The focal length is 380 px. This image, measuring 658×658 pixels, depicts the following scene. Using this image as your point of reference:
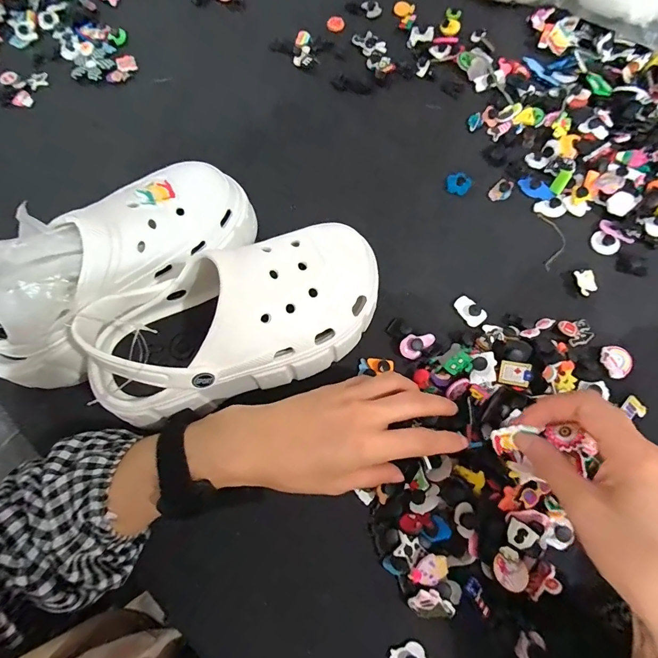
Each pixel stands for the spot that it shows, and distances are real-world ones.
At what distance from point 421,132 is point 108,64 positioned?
15.79 inches

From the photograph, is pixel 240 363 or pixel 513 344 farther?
pixel 513 344

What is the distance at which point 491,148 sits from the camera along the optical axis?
42.7 cm

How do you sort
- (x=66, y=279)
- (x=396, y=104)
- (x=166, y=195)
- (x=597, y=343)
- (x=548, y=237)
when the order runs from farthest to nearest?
1. (x=396, y=104)
2. (x=548, y=237)
3. (x=597, y=343)
4. (x=166, y=195)
5. (x=66, y=279)

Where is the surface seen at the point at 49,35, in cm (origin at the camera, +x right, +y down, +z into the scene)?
(-36.4, -38.1, 49.3)

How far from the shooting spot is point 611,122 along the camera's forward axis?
412mm

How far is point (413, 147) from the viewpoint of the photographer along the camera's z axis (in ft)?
1.414

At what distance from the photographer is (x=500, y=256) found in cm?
38.3

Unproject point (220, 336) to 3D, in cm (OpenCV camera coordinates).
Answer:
(-7.7, 0.5, 26.7)

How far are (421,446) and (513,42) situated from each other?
51.6 cm

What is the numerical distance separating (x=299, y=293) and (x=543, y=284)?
0.246 metres

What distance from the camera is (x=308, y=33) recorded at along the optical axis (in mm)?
482

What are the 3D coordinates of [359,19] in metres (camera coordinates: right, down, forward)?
(0.039, -0.401, 0.491)

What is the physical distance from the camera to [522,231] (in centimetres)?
39.2

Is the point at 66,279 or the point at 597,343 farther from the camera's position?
the point at 597,343

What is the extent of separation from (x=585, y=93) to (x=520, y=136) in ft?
0.295

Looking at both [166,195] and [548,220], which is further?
[548,220]

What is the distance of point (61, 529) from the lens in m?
0.239

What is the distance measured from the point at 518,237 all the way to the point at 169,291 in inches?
13.34

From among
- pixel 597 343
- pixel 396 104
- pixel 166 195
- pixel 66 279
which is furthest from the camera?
pixel 396 104

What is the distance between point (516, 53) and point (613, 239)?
27.6 centimetres

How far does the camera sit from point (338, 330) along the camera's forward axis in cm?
30.2

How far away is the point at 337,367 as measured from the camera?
34.1 cm
